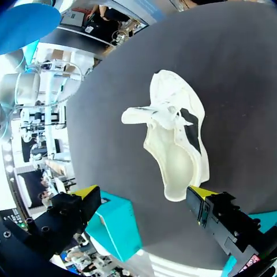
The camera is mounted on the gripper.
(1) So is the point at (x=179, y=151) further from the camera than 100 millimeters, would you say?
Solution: yes
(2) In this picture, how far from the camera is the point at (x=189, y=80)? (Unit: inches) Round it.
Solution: 10 inches
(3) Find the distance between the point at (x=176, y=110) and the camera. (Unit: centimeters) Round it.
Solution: 21 centimeters
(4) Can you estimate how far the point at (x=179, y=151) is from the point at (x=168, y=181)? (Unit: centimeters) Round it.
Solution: 7 centimeters
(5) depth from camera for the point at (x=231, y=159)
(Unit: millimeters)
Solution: 209 millimeters
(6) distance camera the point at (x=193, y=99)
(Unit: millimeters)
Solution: 229 millimeters
